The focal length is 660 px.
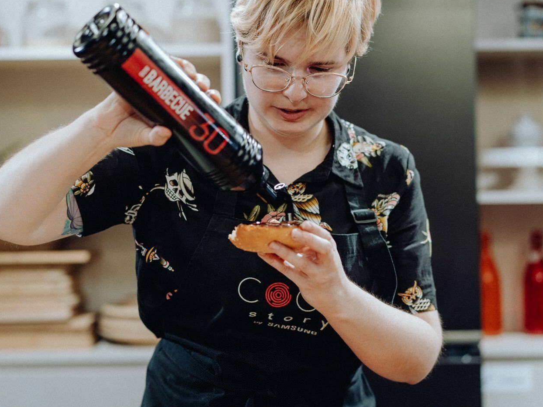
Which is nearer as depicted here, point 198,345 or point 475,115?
point 198,345

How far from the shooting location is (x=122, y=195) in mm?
1078

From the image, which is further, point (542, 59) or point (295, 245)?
point (542, 59)

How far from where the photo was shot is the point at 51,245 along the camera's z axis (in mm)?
2341

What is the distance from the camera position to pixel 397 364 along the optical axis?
1018 mm

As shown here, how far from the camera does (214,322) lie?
1.09 metres

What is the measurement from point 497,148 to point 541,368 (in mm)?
788

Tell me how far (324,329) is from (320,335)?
1cm

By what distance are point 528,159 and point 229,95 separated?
1027 mm

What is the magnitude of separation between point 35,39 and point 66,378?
1095mm

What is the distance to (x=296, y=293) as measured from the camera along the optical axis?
1.09m

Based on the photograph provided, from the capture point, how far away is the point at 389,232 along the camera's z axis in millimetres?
1150

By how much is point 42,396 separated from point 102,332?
0.26 meters

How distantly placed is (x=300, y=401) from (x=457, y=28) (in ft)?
4.29

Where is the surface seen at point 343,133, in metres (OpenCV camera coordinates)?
(0.13, -0.13, 1.19)

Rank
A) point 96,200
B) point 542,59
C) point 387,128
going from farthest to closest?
1. point 542,59
2. point 387,128
3. point 96,200

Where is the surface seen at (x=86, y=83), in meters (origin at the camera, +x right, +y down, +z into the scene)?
(-0.68, -0.44, 2.41)

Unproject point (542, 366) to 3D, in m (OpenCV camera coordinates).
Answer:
(0.86, 0.52, 2.11)

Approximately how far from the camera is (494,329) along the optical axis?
7.45ft

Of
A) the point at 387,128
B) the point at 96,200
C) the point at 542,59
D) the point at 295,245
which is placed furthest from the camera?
the point at 542,59

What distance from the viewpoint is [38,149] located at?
0.87 metres

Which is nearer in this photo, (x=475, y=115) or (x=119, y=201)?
(x=119, y=201)

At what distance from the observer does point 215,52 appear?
208 centimetres
